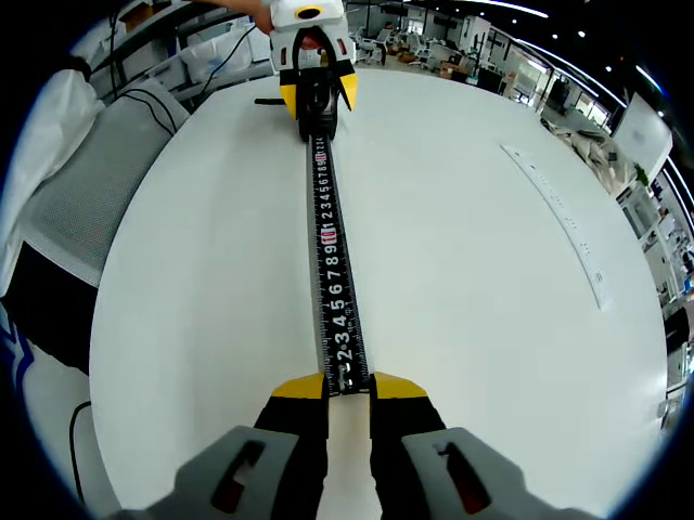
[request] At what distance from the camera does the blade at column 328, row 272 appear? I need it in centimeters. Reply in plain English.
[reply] It's roughly 14.5 cm from the lens.
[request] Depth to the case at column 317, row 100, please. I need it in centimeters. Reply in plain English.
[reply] Roughly 19.2 cm from the viewpoint.
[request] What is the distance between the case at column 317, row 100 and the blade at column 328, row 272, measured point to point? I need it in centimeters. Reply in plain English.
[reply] Around 18.5 cm, point to point.
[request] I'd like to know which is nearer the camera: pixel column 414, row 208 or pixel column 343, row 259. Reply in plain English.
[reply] Pixel column 343, row 259 is closer to the camera.
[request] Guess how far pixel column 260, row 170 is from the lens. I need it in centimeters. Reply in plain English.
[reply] It's 21.2 cm away.
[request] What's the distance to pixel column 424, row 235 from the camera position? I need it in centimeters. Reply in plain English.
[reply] It's about 17.8 cm away.
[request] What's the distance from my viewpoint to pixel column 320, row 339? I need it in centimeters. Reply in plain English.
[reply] The depth is 13.7 cm.
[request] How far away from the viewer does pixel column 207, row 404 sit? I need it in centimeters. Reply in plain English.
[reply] 10.9 cm from the camera.
